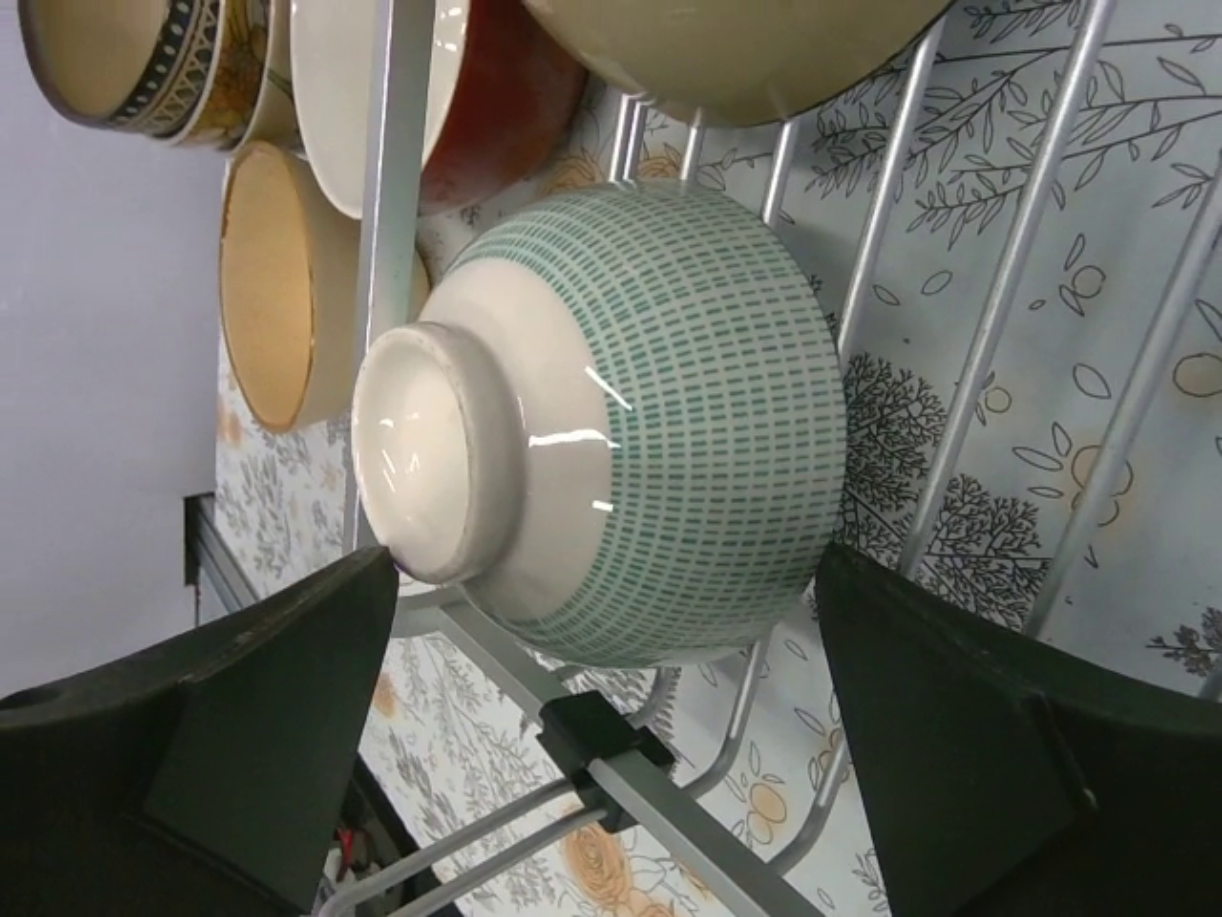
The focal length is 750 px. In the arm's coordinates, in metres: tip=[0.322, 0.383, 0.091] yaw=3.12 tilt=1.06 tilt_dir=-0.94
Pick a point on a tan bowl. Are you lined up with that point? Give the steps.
Tan bowl: at (273, 209)
Going straight down, the gripper lands at: (604, 563)
Error right in the picture ≈ -0.225 m
Error up in the picture ≈ 0.108 m
Picture right, in the arm's axes = (cos(yaw), sin(yaw)) = (cos(3.12), sin(3.12)) = (-1.000, 0.022)
Picture up, in the arm's axes = (-sin(yaw), cos(yaw)) = (-0.022, -1.000)
Move = error right × picture right + error up × picture up = -0.225 × (-1.000, 0.022) + 0.108 × (-0.022, -1.000) = (0.223, -0.113) m
Goal = tip + move = (0.322, 0.383) + (0.223, -0.113) = (0.545, 0.270) m
Distance to move = √(0.223² + (-0.113)²) = 0.250 m
Lined up (within 0.02 m)? 0.250 ≥ 0.02, so no
